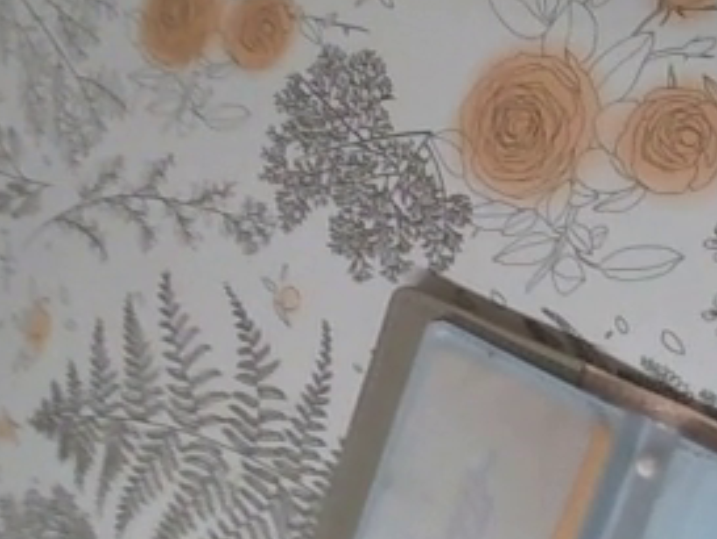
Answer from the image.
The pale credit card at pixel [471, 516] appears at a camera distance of 261 millimetres.
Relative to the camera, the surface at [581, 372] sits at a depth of 251 millimetres.
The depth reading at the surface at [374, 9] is 306 millimetres.
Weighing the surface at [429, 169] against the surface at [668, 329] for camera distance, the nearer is the surface at [668, 329].
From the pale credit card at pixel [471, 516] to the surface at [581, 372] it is 46 millimetres.
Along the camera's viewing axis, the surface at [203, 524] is 328 millimetres out.
